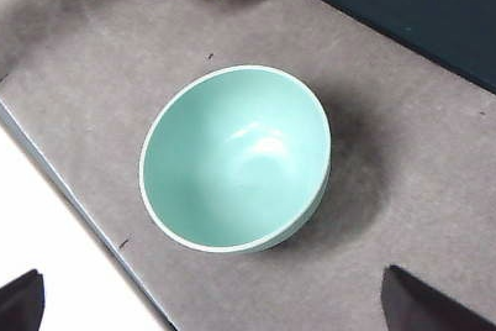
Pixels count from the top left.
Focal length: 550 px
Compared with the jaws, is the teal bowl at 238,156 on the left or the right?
right

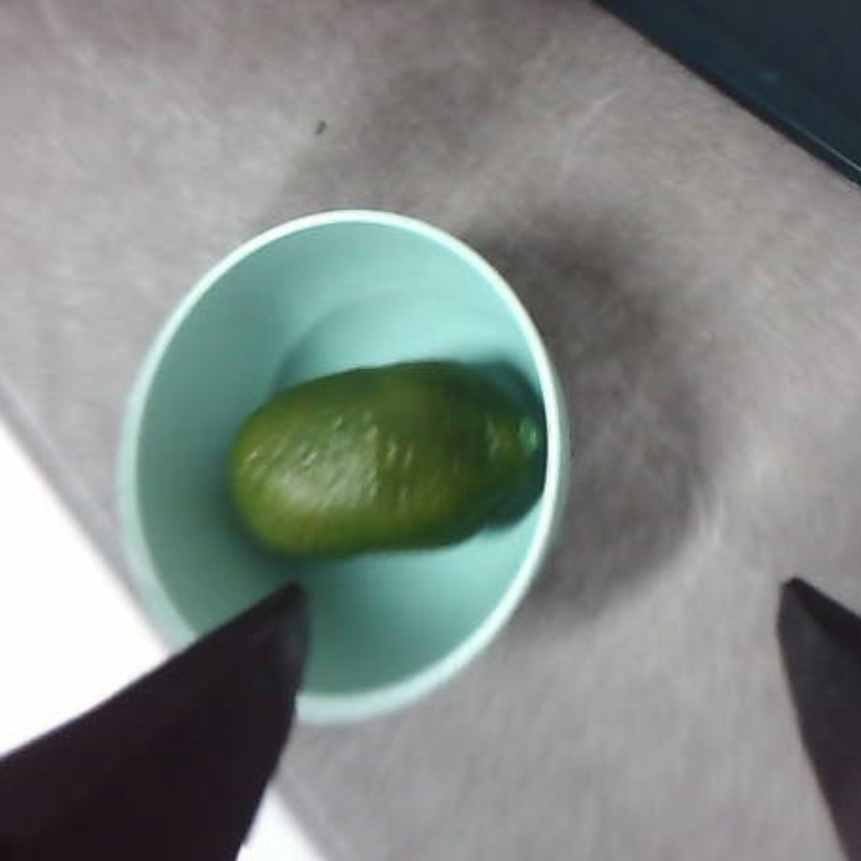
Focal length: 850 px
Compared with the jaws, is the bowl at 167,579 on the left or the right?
left

